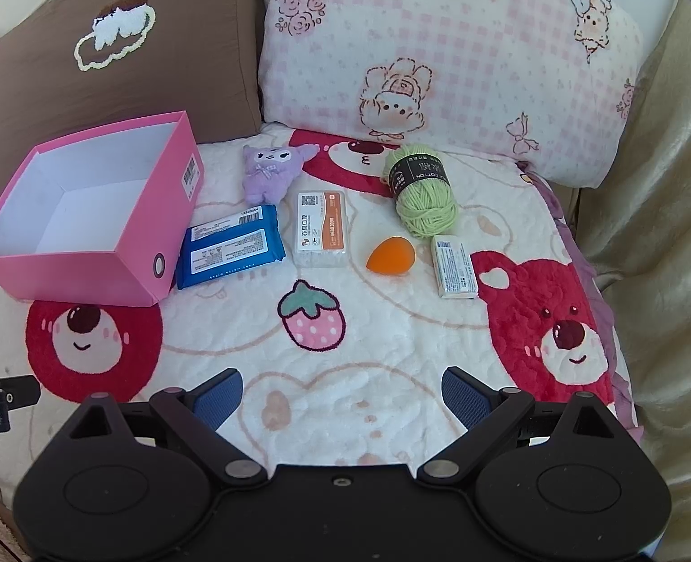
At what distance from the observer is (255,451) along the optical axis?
0.873 ft

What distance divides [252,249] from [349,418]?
0.203 metres

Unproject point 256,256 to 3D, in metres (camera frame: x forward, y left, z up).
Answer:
(0.353, 0.096, 0.027)

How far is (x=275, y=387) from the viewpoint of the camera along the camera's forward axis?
29.9 centimetres

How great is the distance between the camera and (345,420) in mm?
287

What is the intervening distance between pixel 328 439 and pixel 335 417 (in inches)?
0.84

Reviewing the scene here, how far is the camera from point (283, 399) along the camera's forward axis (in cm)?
29.4

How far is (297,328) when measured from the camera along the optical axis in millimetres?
334

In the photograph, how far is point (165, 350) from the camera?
0.315 m

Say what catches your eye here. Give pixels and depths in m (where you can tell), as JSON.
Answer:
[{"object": "beige throw", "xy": [651, 209]}, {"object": "orange egg-shaped sponge", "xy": [391, 255], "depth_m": 0.346}, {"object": "blue wipes pack", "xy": [230, 246], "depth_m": 0.362}, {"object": "purple plush", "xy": [273, 173], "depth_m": 0.388}, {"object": "small white box", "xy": [455, 267]}, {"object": "green yarn ball", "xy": [426, 196], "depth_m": 0.340}]

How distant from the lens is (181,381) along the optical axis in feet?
0.976

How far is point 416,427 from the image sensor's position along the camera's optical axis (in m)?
0.285

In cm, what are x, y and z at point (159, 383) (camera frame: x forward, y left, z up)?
(29.5, 19.2, -10.2)
